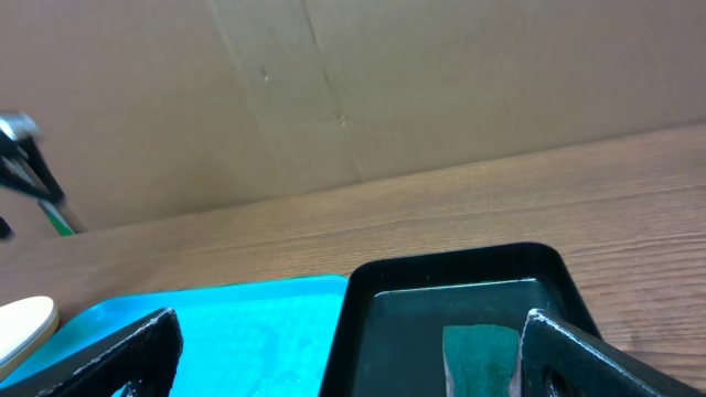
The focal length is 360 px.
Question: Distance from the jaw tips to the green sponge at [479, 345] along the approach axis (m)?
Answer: 0.116 m

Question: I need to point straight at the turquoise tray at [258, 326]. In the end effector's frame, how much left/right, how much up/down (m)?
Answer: 0.100 m left; 0.218 m down

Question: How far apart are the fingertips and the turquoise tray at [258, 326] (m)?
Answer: 0.326 m

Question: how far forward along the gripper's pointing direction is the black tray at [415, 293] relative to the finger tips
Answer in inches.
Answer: 8.4 in

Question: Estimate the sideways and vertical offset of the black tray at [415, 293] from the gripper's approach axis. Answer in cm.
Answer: 6.4 cm right; 16.6 cm down

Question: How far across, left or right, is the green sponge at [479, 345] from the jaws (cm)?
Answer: 9.1 cm right

